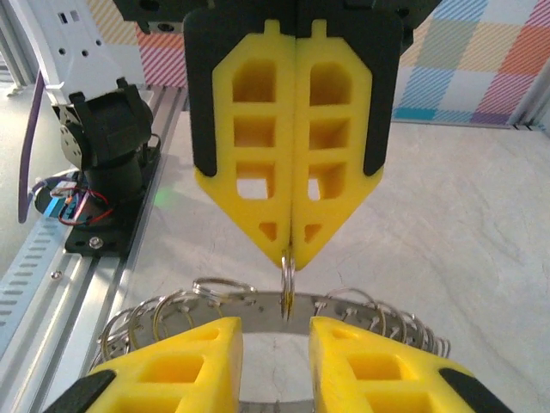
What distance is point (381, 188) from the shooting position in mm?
498

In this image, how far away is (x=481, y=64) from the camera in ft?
2.162

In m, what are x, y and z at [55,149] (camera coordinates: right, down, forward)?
(-0.324, -0.088, 0.502)

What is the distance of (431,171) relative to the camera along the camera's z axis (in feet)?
1.767

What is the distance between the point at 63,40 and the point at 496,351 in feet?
1.653

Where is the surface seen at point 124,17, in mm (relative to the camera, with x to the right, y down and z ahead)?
(-45, -59, 103)

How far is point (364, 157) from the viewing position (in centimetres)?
8.9

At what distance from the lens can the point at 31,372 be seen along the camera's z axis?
0.938ft

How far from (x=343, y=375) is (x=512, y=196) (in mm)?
577

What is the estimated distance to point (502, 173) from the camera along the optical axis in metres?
0.553

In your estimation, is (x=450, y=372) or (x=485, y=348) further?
(x=485, y=348)

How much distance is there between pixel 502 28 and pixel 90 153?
0.720 m

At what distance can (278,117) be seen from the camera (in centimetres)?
8.3

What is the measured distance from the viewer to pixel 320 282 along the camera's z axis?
1.229 ft

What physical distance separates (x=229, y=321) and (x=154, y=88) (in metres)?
0.668

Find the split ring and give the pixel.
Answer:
(288, 277)

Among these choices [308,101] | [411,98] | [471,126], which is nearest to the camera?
[308,101]

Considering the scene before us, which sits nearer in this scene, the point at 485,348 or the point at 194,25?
the point at 194,25
